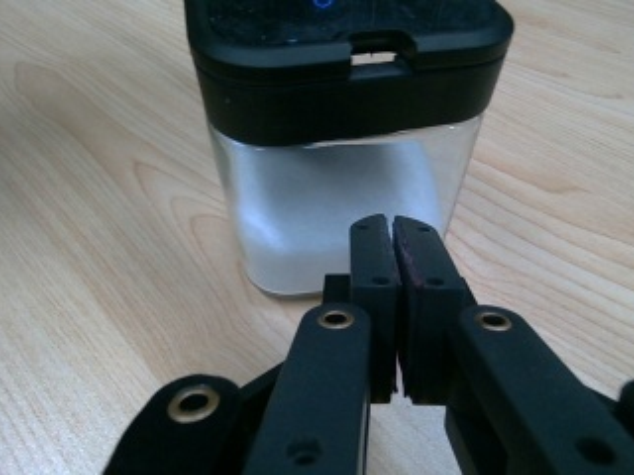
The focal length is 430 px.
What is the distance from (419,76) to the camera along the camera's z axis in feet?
0.292

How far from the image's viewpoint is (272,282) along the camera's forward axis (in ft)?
0.463

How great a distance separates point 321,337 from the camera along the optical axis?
0.224 ft

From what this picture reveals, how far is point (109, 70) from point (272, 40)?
0.206 metres

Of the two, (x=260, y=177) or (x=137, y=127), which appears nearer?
(x=260, y=177)

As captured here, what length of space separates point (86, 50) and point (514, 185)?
10.16 inches

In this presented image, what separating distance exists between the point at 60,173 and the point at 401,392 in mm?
169

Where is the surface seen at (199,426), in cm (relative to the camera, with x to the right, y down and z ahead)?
(-1.5, 2.4, 5.6)

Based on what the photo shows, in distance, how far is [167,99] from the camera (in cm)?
23.2

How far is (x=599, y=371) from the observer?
127 millimetres

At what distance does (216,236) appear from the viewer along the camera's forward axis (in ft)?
0.551

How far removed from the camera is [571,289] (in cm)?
14.7

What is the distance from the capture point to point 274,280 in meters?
0.140

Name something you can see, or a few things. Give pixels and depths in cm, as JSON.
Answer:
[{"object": "black lid", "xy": [349, 46], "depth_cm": 8.6}]

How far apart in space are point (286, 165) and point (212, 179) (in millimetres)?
95

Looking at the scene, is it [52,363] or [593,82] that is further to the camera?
[593,82]

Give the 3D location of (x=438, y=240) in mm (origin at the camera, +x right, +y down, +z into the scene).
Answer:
(27, 1, 92)

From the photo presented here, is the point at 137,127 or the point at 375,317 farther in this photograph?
the point at 137,127
